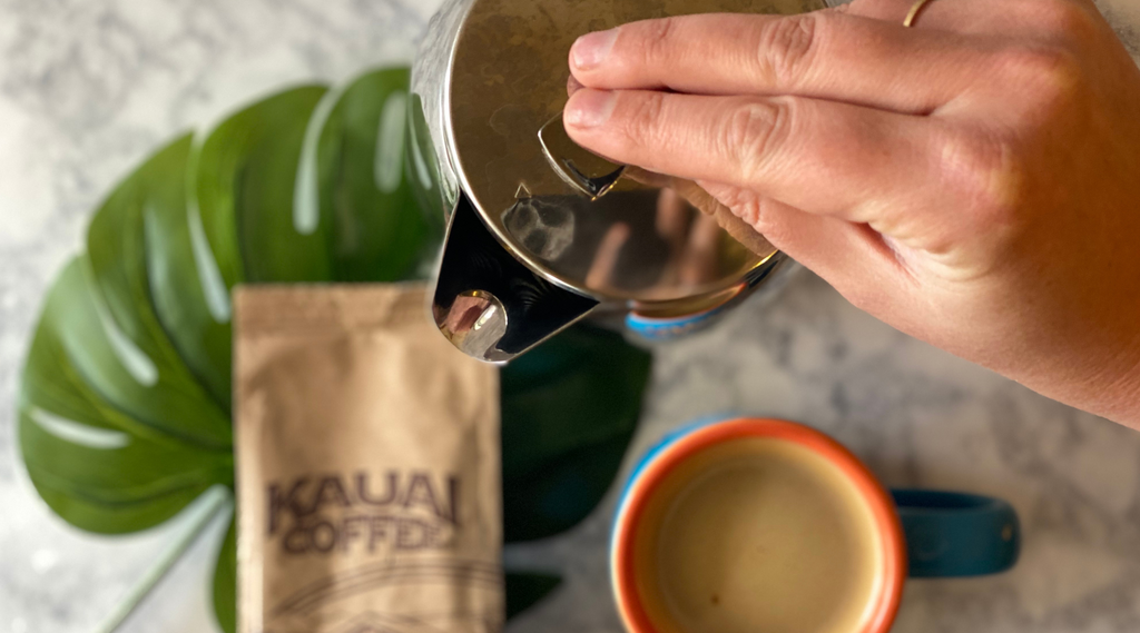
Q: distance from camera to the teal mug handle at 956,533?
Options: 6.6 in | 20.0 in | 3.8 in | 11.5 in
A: 11.5 in
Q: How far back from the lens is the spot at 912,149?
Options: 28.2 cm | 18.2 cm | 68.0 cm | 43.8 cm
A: 18.2 cm
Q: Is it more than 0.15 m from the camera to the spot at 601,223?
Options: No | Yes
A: Yes
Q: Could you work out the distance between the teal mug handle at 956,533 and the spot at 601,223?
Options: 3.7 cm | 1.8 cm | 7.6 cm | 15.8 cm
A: 15.8 cm
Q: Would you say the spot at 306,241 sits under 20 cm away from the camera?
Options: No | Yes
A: No
